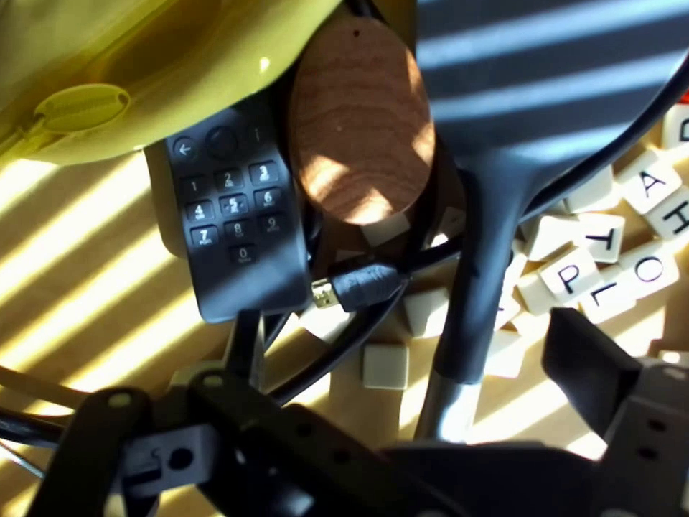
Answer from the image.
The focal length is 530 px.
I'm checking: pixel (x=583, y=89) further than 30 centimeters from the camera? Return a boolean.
False

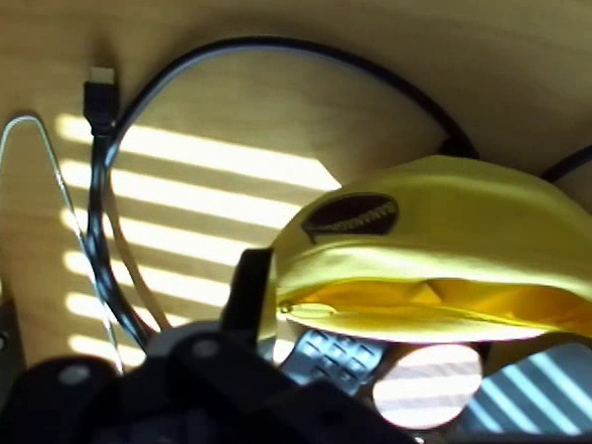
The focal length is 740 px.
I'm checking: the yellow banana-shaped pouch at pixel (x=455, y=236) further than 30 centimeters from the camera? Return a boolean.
True

